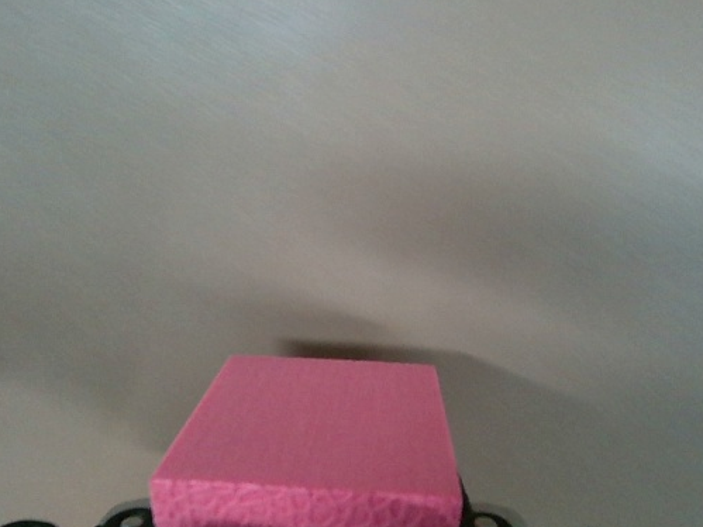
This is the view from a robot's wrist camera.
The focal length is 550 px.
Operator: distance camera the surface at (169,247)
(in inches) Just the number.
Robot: 7.1
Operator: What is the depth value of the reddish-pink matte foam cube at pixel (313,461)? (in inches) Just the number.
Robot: 4.1
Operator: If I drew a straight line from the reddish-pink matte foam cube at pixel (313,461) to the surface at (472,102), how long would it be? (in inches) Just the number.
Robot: 4.3
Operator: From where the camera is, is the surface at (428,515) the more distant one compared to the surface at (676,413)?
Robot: no
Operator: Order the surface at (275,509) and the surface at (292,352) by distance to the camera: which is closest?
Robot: surface at (275,509)
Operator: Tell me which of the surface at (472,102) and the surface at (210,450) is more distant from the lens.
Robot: surface at (472,102)
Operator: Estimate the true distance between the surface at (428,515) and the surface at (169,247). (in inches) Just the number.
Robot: 4.8
